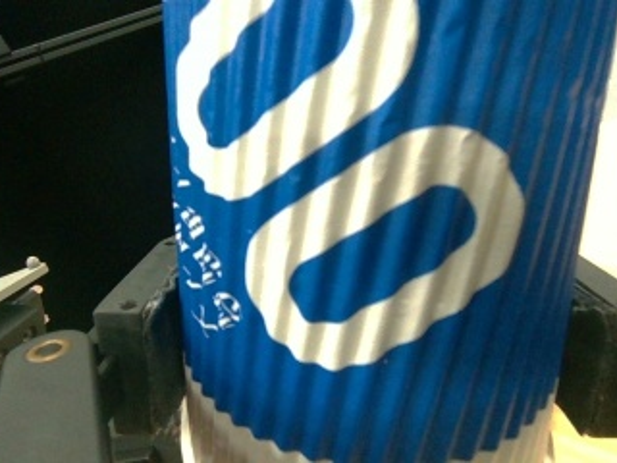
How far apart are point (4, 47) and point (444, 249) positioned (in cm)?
110.9

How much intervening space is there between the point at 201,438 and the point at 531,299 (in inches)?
2.24

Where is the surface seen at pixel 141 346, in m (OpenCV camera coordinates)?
(-0.027, 0.019, 0.068)

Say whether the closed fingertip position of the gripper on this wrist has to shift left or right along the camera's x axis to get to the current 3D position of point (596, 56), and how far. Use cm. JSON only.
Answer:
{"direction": "right", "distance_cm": 2.4}

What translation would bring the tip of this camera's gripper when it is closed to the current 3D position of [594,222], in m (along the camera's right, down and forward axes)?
(0.211, -0.013, 0.206)

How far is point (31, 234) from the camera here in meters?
0.96

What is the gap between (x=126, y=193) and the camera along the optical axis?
3.528 feet

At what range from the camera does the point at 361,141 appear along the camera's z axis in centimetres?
4.8

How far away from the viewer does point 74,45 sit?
95.0cm

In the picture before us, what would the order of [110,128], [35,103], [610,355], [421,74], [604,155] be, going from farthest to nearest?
[110,128], [35,103], [604,155], [610,355], [421,74]

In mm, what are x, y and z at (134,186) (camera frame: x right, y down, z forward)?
(-447, -117, 1084)

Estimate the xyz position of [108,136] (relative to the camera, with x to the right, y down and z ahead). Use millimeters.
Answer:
(-489, -235, 1037)

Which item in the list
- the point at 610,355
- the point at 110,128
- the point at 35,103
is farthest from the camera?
the point at 110,128

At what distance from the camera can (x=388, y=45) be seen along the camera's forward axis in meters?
0.04

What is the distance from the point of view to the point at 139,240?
1.10 metres

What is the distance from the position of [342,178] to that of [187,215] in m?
0.02

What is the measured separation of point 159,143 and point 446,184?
116.1 cm

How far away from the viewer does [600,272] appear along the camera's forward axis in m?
0.08

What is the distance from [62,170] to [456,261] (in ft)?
3.65

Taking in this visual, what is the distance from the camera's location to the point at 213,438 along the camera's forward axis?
0.07 meters

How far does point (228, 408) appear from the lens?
6.5 centimetres

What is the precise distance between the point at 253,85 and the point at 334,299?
0.092ft

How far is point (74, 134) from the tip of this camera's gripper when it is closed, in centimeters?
106.7

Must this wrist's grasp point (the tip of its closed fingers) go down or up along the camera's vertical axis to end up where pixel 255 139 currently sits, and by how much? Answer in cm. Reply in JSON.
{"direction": "up", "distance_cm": 1.8}

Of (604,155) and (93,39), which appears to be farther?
(93,39)

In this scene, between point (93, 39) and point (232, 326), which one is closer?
point (232, 326)

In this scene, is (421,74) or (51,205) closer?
(421,74)
